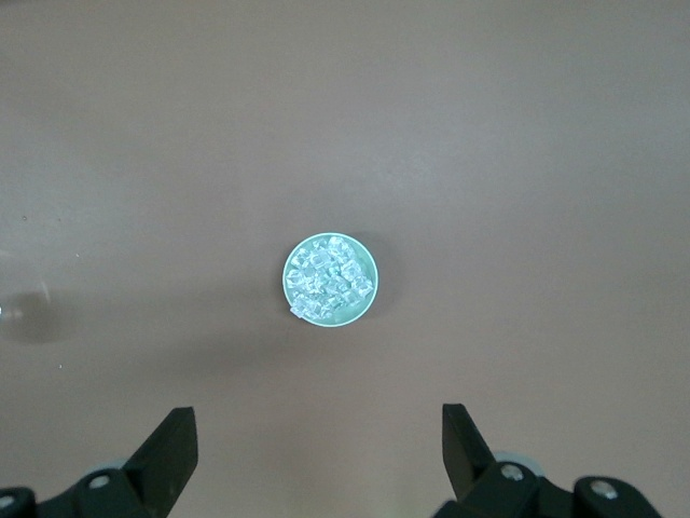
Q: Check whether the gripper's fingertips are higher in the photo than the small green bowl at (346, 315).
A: No.
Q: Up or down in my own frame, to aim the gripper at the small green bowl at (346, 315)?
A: Down.
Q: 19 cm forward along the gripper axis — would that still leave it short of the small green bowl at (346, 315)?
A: Yes.
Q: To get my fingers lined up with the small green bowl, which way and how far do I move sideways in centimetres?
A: 1.3 cm to the right.
